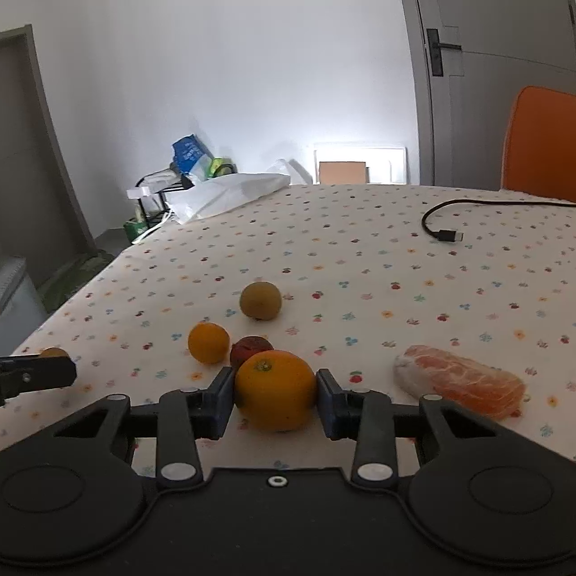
- 1.6 in of clearance, enough for the brownish fruit at pixel (261, 301)?
- yes
- Could you work out the distance between the small orange at pixel (274, 382) and the brownish fruit at pixel (261, 301)?
- approximately 4.2 in
